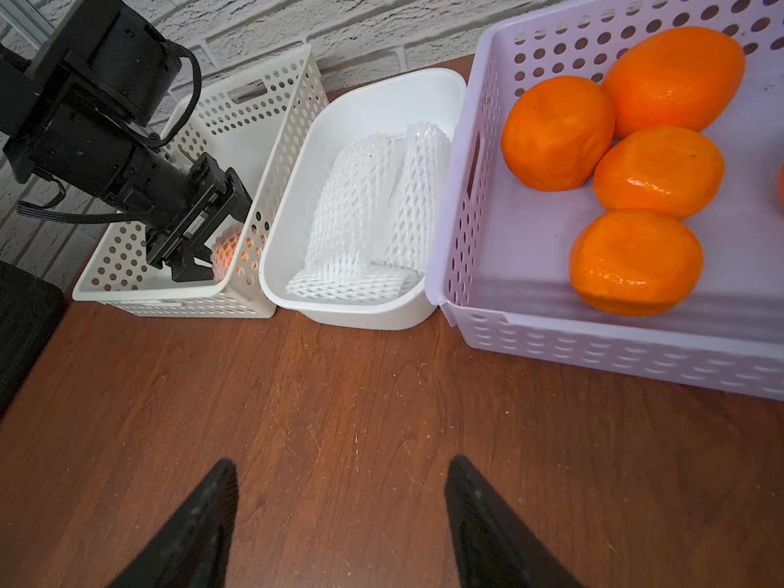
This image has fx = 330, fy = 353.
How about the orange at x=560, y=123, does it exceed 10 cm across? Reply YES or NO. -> NO
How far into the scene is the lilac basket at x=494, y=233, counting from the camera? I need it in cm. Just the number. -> 27.7
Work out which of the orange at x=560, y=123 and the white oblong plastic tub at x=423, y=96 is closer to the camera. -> orange
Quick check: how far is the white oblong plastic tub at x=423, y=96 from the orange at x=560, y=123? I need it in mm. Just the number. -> 150
